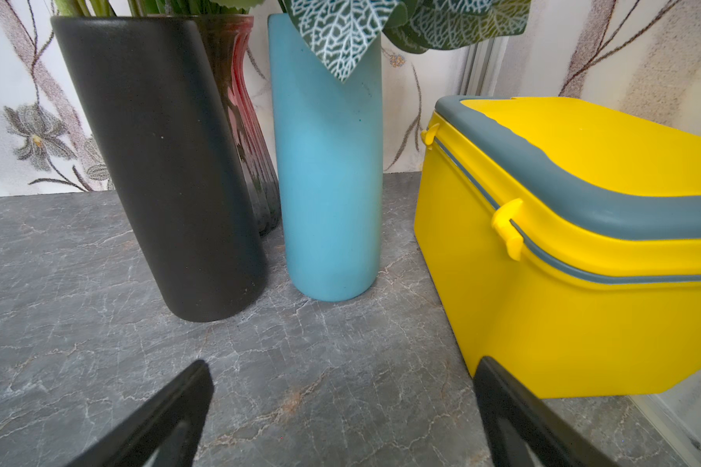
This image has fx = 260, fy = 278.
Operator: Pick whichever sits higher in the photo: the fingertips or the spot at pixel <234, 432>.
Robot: the fingertips
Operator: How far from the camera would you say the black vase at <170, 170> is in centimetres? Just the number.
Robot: 17.5
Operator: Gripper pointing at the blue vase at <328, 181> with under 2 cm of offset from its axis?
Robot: no
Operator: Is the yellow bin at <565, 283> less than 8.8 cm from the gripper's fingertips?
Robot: no
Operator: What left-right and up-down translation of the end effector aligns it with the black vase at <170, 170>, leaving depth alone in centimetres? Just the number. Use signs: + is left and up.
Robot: [11.3, 4.1]
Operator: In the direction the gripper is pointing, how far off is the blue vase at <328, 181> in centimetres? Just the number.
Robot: 12.3
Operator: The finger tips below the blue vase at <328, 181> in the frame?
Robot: yes
